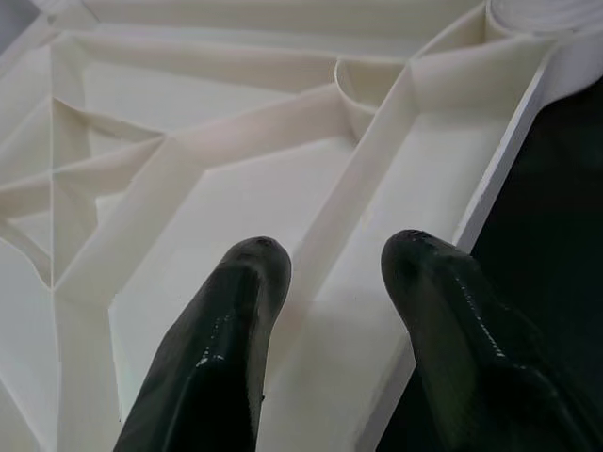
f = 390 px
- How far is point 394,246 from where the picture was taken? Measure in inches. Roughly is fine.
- 4 inches
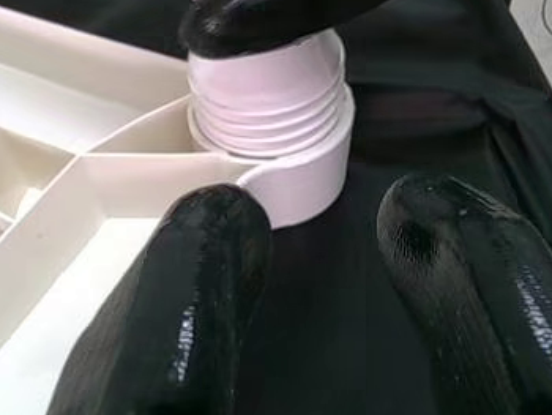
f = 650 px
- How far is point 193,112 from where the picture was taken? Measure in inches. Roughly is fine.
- 8 inches
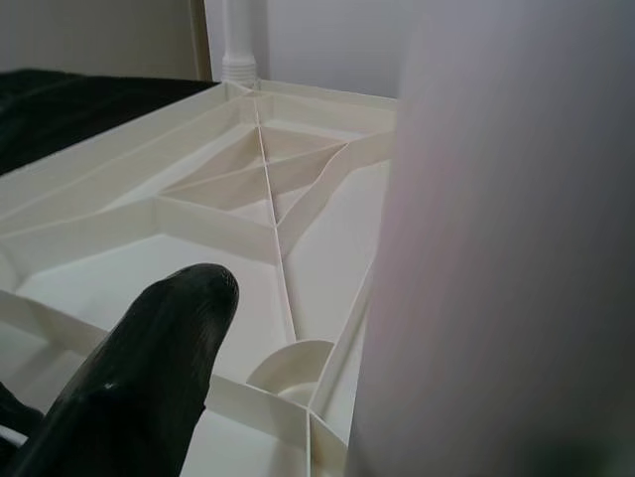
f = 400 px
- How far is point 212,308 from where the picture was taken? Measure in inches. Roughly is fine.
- 3 inches
